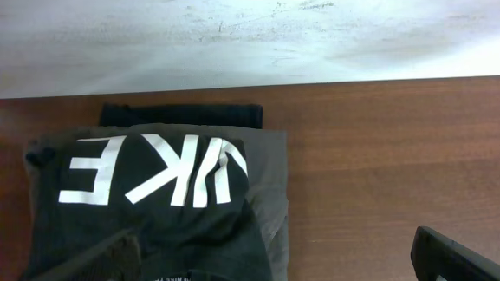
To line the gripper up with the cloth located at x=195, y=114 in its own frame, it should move 5.0in left and 3.0in down.
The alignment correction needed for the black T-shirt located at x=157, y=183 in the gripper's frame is 4.8in left and 3.5in down.
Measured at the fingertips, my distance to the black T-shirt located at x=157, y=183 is 8.9in.
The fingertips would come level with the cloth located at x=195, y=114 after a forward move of 13.3in.
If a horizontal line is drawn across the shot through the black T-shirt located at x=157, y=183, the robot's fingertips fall below it.
